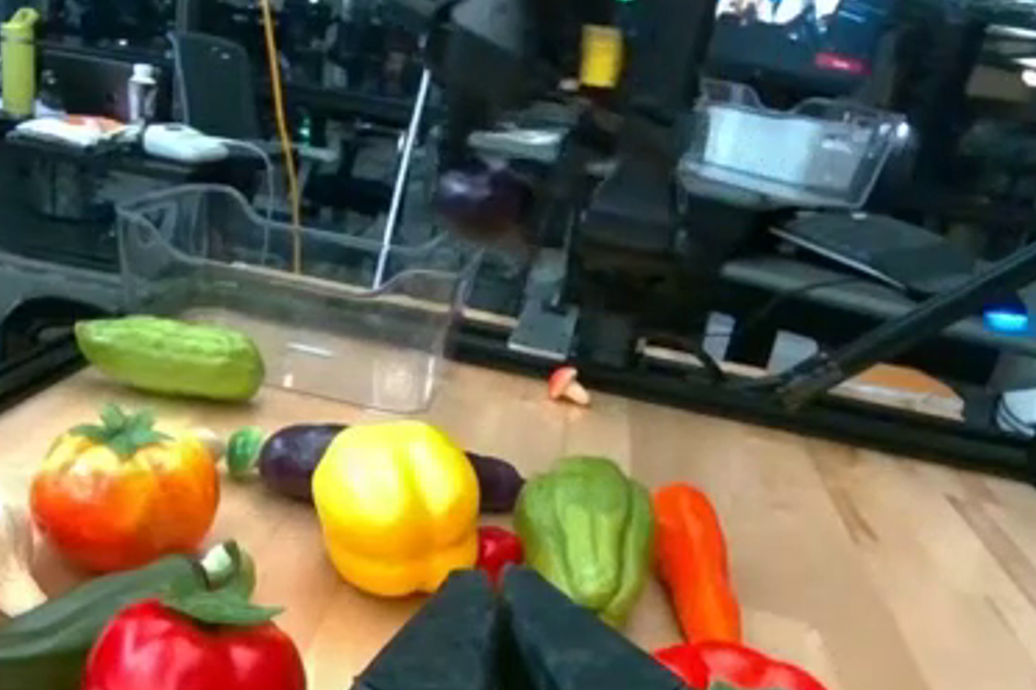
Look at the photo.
Of the tomato at pixel 129,477 or the yellow pepper at pixel 394,482, which one would someone be wrong to call the one on the right in this photo?
The tomato
If crop_x is updated from the tomato at pixel 129,477's center x to the yellow pepper at pixel 394,482's center x, does the crop move toward the left or right?
Right
Which way must the camera pan, right or left, for the dark eggplant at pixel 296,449 to leave the frame without ever passing the middle?
Right
